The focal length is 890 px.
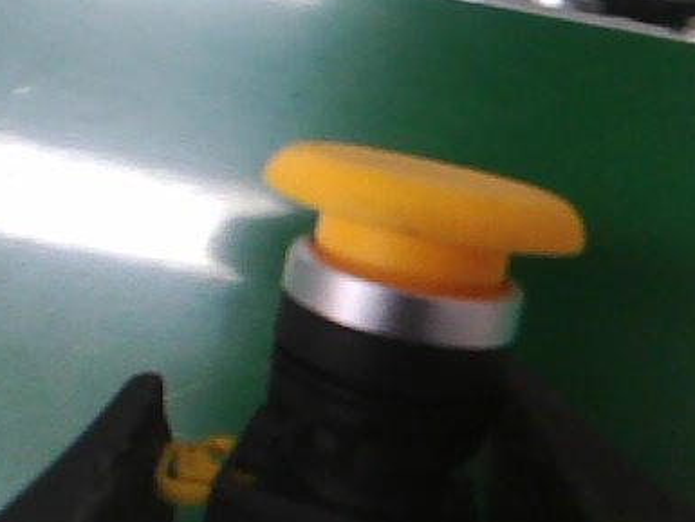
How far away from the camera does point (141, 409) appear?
109 mm

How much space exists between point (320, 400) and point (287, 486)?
0.039 ft

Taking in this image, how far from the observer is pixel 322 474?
97 millimetres

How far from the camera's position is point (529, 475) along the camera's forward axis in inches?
4.06

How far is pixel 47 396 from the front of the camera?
20.7 cm

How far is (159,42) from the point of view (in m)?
0.206

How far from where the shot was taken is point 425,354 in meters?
0.098

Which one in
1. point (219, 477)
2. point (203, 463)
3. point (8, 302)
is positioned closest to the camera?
point (219, 477)

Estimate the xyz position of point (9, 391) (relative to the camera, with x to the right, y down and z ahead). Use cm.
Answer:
(-7.8, 3.0, 20.6)

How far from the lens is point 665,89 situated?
0.700 feet

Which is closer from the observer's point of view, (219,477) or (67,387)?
(219,477)

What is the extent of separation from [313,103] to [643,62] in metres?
0.080

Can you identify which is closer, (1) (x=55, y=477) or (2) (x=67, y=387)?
(1) (x=55, y=477)

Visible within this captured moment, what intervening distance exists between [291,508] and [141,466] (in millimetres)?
26

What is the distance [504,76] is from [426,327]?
0.127 m

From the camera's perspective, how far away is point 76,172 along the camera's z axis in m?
0.206

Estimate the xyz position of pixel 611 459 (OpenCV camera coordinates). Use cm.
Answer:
(2.7, 2.0, 9.6)

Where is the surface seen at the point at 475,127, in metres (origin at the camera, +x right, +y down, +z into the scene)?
(0.030, -0.032, 0.211)

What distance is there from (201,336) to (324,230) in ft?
0.352

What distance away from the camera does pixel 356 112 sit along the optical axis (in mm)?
209

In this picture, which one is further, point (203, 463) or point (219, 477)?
point (203, 463)

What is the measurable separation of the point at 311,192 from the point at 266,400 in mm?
25

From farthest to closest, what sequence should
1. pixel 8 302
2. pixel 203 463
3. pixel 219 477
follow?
pixel 8 302
pixel 203 463
pixel 219 477
